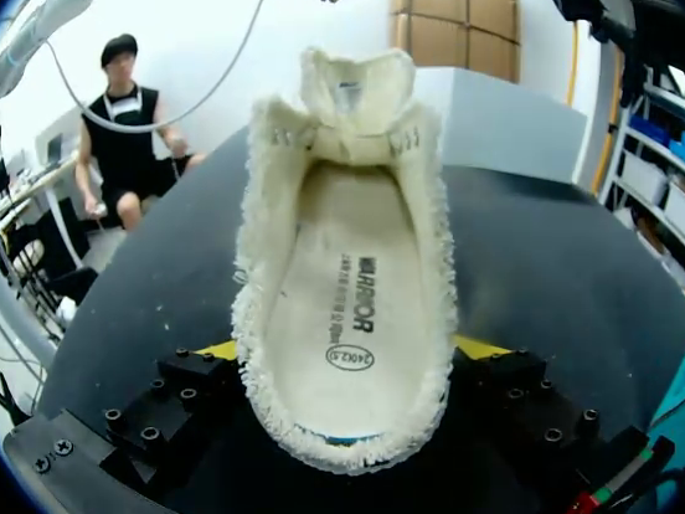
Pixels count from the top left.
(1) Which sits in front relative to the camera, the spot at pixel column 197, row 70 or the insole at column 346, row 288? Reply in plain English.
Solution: For the spot at pixel column 197, row 70 versus the insole at column 346, row 288, closer to the camera is the insole at column 346, row 288.
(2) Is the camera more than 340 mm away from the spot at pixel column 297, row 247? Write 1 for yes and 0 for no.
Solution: 0
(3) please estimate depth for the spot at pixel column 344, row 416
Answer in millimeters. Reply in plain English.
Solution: The distance between the lens and the spot at pixel column 344, row 416 is 74 mm.
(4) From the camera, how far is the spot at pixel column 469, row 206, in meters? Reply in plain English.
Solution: The camera sees the spot at pixel column 469, row 206 at a depth of 0.241 m.
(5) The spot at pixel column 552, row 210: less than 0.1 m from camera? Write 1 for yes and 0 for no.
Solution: 0
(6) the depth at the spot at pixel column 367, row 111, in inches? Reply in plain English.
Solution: In this image, the depth of the spot at pixel column 367, row 111 is roughly 6.2 in.
